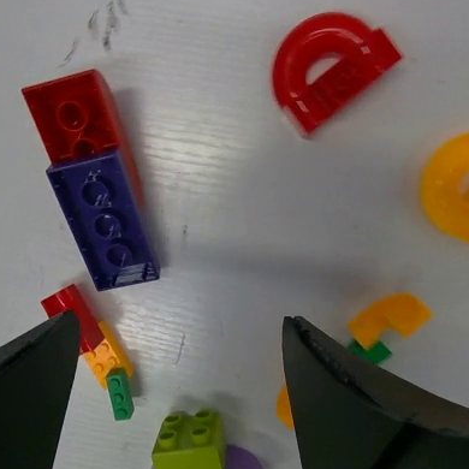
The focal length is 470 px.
Check whether the lime brick seen at (190, 446) sits less than 5.2 inches away from the jaw tips. Reply YES or NO. -> YES
